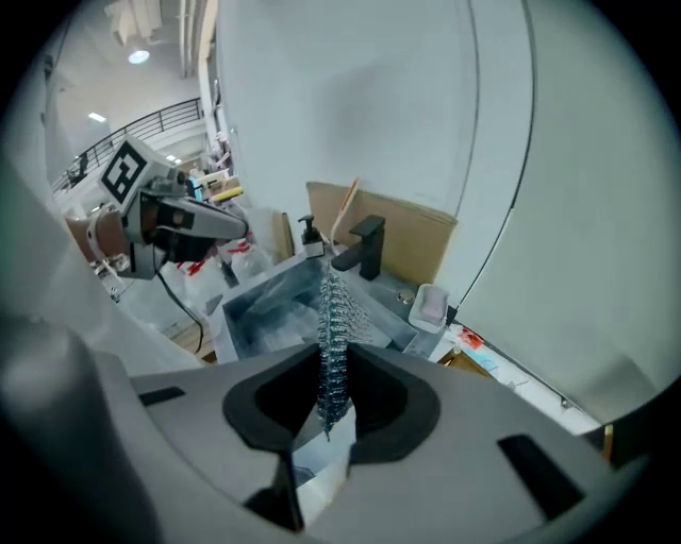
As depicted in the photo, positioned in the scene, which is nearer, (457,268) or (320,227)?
(457,268)

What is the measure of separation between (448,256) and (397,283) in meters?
0.153

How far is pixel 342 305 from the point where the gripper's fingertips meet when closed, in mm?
28

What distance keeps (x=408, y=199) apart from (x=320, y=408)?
0.437 meters

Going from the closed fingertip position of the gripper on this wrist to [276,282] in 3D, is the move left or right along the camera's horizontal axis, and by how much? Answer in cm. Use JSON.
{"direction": "left", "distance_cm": 19.4}

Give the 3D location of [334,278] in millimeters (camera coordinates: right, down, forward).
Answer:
(-2, 9, 112)

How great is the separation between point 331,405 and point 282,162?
1.010 m

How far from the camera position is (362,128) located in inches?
14.37

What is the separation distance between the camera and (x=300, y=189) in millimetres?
759

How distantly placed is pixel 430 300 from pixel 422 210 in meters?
0.209

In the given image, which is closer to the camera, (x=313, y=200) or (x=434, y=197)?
(x=434, y=197)

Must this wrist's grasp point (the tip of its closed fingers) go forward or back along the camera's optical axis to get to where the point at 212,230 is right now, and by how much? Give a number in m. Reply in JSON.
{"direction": "forward", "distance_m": 0.047}

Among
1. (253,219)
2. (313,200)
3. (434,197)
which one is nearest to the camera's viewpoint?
(434,197)

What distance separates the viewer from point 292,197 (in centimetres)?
86.9

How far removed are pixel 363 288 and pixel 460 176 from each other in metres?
0.349

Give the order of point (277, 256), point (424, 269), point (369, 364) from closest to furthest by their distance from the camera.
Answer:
1. point (369, 364)
2. point (424, 269)
3. point (277, 256)

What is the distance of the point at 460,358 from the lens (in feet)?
1.214

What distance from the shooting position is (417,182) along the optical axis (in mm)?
337

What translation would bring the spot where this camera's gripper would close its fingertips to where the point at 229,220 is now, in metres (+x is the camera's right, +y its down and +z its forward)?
(-0.119, -0.106, 0.058)

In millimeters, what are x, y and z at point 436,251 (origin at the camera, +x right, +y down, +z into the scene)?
(234, -34, 343)

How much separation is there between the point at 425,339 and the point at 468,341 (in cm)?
45.3

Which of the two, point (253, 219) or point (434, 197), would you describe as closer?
point (434, 197)

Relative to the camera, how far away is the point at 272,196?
1099 mm

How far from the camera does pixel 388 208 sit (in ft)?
1.321

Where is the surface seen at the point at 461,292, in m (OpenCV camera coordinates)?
(0.311, 0.068, 0.344)

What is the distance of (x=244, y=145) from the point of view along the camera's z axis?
46.84 inches

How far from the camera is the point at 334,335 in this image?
9.7 cm
